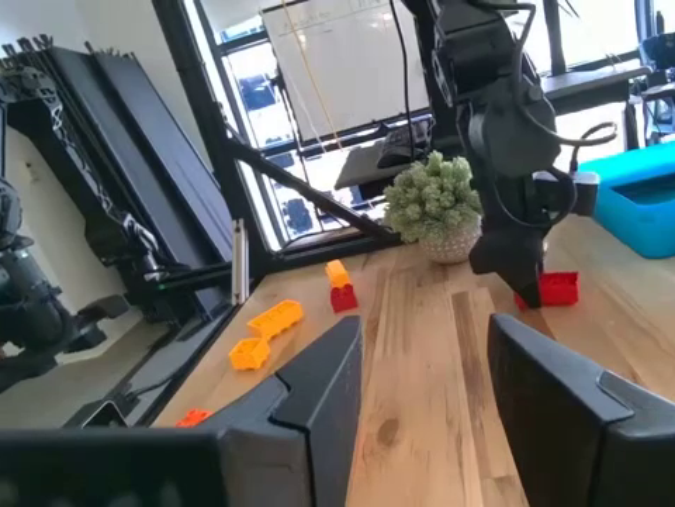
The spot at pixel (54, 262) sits 9.1 feet from the camera.
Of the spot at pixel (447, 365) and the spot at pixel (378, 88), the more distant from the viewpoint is the spot at pixel (378, 88).
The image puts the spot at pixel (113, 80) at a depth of 9.0 feet.
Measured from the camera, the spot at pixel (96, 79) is 8.7 feet away.
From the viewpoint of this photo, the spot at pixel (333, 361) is 0.3 feet away.
